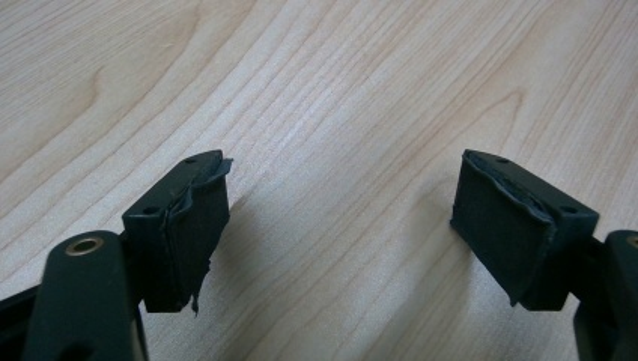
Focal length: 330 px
Prompt: What is the distance between the camera and point column 497, row 134? (in mm) Leave out the unit.
Response: 116

Prompt: If I'm looking through this camera, how far away is point column 130, row 23? (in mm) Leave out the unit.
Response: 139

Prompt: Depth reading at point column 289, row 241? (in mm) Leave out the unit.
Response: 101

